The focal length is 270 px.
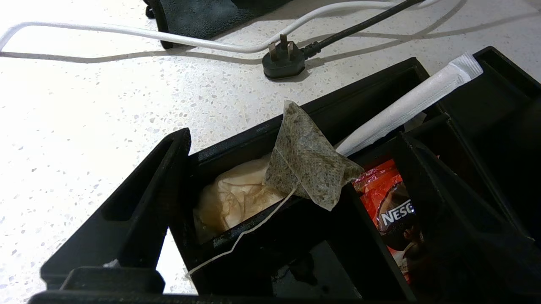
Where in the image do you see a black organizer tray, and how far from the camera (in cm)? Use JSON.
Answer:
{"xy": [337, 114], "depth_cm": 15.7}

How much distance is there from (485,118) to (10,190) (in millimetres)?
407

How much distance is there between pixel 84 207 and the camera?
0.194 metres

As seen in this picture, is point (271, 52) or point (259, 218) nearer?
point (259, 218)

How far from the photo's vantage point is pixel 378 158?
154mm

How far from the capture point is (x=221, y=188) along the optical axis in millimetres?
134

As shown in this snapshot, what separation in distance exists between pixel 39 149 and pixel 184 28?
0.163 meters

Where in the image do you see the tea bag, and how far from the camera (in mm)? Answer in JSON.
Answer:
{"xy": [309, 169], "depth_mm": 113}

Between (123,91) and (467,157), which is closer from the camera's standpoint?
(467,157)

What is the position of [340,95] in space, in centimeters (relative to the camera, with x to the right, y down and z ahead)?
(3.7, -3.2, 14.9)

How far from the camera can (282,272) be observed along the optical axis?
17.9cm

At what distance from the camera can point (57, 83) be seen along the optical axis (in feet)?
0.793

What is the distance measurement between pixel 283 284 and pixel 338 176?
10.4 cm

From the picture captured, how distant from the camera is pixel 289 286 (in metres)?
0.176

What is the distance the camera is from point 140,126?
228 mm

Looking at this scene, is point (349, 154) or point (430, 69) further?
point (430, 69)

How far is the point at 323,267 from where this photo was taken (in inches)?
7.16

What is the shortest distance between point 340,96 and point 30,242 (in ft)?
0.730

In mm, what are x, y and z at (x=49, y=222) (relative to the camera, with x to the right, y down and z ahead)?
(-157, 49, 188)
